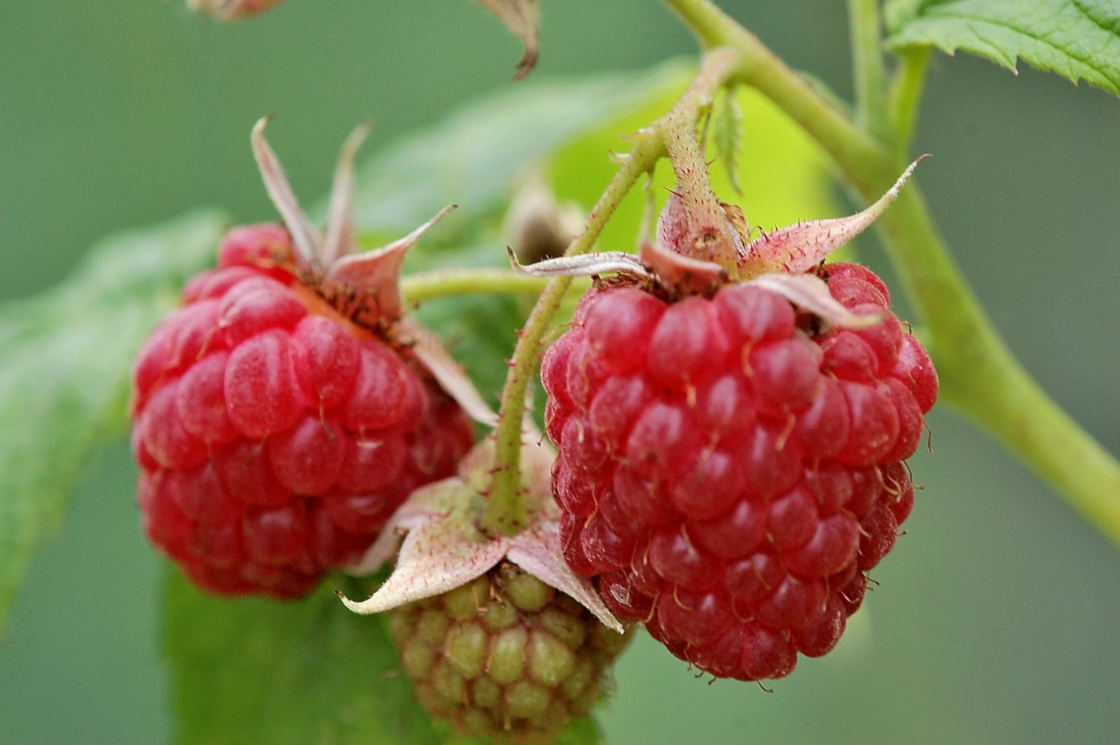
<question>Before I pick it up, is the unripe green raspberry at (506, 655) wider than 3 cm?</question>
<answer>no</answer>
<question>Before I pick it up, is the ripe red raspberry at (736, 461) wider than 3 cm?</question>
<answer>no</answer>
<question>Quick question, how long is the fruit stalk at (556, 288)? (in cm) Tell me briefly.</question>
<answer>In real life, the fruit stalk at (556, 288) is about 2.7 cm long.</answer>
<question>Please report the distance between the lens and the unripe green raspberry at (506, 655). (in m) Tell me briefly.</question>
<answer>The unripe green raspberry at (506, 655) appears at a camera distance of 0.091 m.</answer>
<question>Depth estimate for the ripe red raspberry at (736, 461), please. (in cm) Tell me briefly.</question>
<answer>The ripe red raspberry at (736, 461) lies at roughly 8.0 cm from the camera.</answer>
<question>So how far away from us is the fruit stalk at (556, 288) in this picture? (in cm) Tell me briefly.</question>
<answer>The fruit stalk at (556, 288) sits 8.9 cm from the camera.</answer>
